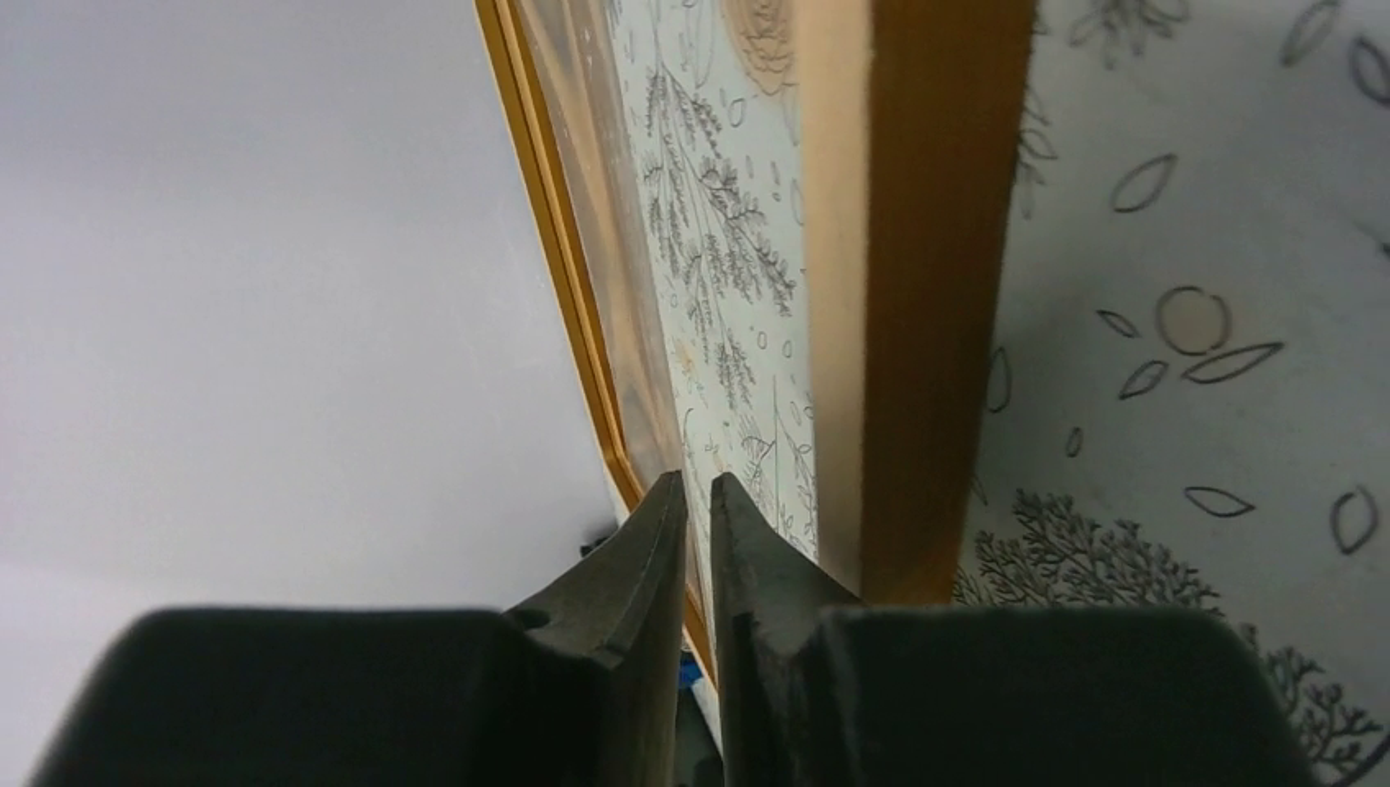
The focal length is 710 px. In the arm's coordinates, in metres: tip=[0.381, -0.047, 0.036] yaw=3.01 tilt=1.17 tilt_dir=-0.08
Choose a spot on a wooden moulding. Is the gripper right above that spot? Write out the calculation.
Wooden moulding: at (913, 64)
Spot straight below the gripper: (835, 436)
Gap right in the image ~ 0.013 m
Gap up in the image ~ 0.093 m
Image right, in the arm's axes = (cos(yaw), sin(yaw)) = (cos(3.01), sin(3.01)) = (-0.991, 0.131)
Image up, in the arm's axes = (-sin(yaw), cos(yaw)) = (-0.131, -0.991)
Move = gap right * image right + gap up * image up = 0.013 * (-0.991, 0.131) + 0.093 * (-0.131, -0.991) = (-0.025, -0.090) m
Goal = tip + move = (0.381, -0.047) + (-0.025, -0.090) = (0.356, -0.137) m
Length of the move = sqrt((-0.025)**2 + (-0.090)**2) = 0.093 m
Lined up (within 0.02 m)? 0.093 >= 0.02, so no
